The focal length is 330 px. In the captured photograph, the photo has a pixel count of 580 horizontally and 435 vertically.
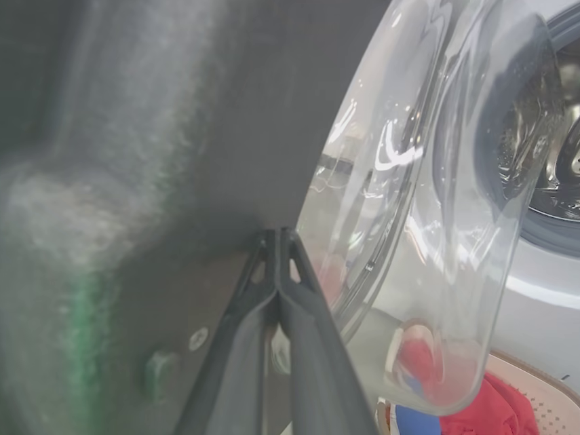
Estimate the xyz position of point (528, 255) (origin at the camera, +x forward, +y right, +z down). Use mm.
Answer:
(498, 362, 58)

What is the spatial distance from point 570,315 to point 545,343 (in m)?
0.077

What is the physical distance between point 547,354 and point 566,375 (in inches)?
2.26

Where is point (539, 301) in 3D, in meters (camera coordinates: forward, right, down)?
(0.507, 0.388, 0.131)

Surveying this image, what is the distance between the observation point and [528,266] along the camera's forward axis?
505 mm

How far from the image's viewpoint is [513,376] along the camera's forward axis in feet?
1.707

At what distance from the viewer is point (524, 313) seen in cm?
52.9

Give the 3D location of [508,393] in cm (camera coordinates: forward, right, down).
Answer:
(51.3, 34.4, 27.8)

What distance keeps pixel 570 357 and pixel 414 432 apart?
1.032 ft

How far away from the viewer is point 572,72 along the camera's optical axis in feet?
2.101

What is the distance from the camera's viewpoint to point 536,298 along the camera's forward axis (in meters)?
0.507

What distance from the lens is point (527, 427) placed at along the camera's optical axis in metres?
0.506

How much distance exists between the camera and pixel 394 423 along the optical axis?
18.46 inches

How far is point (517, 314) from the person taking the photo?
535 mm

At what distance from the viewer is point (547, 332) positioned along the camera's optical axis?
0.529m
